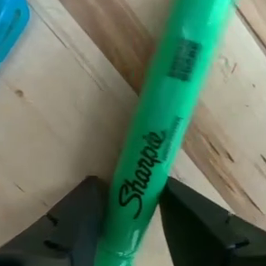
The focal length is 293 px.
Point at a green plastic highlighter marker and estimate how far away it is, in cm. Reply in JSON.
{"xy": [157, 147], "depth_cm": 8.5}
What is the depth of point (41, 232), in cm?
6.6
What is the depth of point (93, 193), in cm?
9.1
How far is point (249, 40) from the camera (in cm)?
9.4
